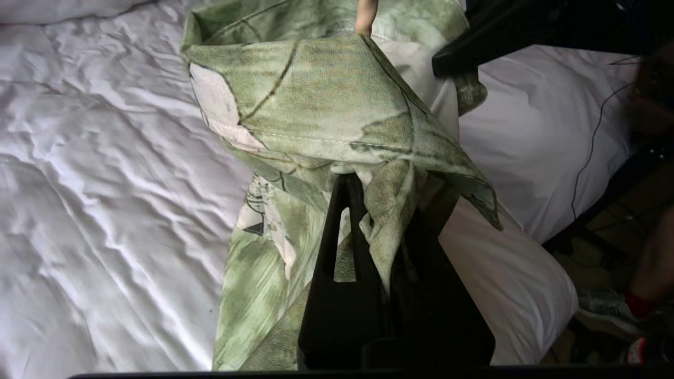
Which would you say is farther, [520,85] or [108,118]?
[520,85]

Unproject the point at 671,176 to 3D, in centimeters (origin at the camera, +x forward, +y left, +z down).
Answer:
(103.1, -102.5, -5.9)

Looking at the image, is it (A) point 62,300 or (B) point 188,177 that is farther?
(B) point 188,177

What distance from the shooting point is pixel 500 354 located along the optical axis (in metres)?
0.45

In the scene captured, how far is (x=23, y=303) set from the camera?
1.128 ft

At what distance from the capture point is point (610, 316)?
122.1 cm

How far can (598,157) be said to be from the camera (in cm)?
99.6

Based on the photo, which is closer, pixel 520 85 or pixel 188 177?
pixel 188 177

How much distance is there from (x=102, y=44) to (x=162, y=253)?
509mm

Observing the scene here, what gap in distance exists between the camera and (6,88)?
1.719 ft

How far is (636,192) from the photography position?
42.70 inches

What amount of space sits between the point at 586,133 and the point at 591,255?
798mm

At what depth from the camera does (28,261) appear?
37.0cm

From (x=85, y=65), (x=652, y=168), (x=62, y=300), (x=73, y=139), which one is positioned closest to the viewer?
(x=62, y=300)

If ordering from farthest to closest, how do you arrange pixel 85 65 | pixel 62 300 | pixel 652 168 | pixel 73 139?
pixel 652 168
pixel 85 65
pixel 73 139
pixel 62 300

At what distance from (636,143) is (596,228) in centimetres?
63.5

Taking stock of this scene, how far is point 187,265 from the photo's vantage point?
41.1cm

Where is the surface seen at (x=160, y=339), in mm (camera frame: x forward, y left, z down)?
(351, 183, 150)

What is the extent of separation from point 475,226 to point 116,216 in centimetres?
54.6

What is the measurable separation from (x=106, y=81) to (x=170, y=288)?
43.1cm

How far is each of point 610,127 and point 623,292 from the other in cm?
65.0

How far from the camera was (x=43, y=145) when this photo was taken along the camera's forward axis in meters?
0.48

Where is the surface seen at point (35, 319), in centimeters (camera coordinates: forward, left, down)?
(33.8, 30.2, 12.4)
